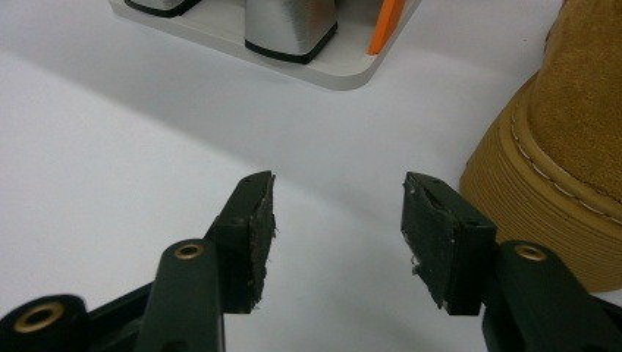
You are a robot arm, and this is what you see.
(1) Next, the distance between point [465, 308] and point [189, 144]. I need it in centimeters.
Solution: 17 centimeters
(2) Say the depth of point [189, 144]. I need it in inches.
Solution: 7 inches
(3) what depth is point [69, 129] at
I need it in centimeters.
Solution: 20 centimeters
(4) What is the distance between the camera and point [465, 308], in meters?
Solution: 0.07 meters
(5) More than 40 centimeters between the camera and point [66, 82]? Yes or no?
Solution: No
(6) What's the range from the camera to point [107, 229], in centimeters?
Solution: 16 centimeters
